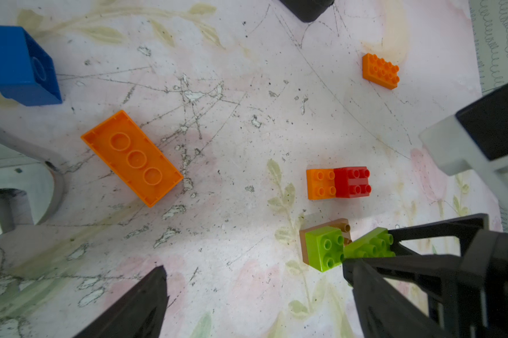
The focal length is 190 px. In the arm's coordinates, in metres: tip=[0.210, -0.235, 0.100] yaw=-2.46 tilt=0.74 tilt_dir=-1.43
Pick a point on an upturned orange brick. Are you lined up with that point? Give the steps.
Upturned orange brick: at (132, 157)
Where the gripper would land, going straight down: (220, 242)
Gap right in the image ≈ -0.069 m
Gap up in the image ≈ 0.065 m
Image right, in the arm's axes = (cos(yaw), sin(yaw)) = (cos(-2.46), sin(-2.46)) = (-0.777, -0.630)
Image up, in the arm's axes = (-sin(yaw), cos(yaw)) = (0.630, -0.777)
Move = gap right × image right + gap up × image up = -0.069 × (-0.777, -0.630) + 0.065 × (0.630, -0.777) = (0.095, -0.007) m
New position = tip + move = (0.210, -0.235) + (0.095, -0.007) = (0.305, -0.242) m
Distance to move = √(0.095² + (-0.007)²) = 0.095 m
Lined up (within 0.02 m)? 0.095 ≥ 0.02, so no
